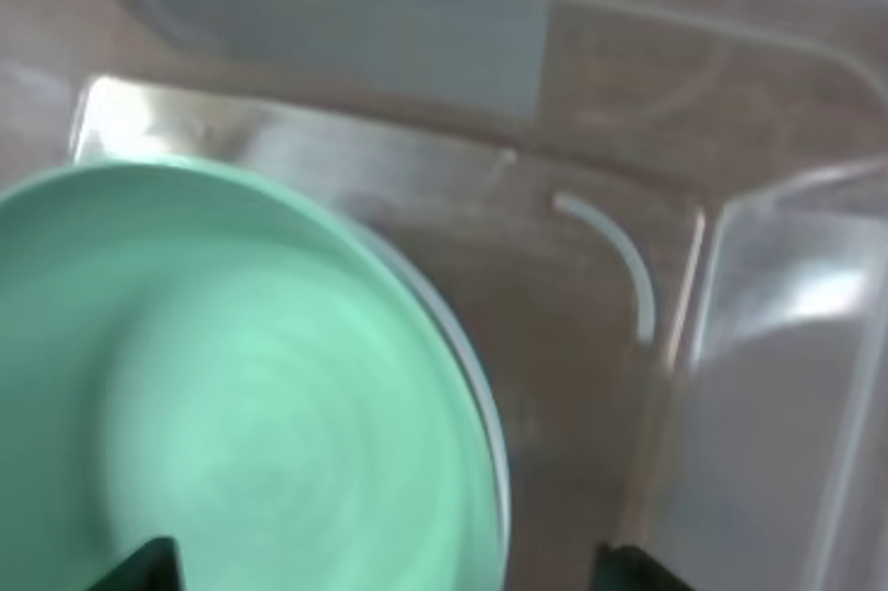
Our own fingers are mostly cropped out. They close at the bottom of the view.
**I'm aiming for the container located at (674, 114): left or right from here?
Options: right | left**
right

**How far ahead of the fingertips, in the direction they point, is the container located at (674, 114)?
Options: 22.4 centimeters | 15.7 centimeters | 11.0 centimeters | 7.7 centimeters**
11.0 centimeters

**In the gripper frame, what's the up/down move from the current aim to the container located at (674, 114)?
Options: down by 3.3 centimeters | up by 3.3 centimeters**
up by 3.3 centimeters

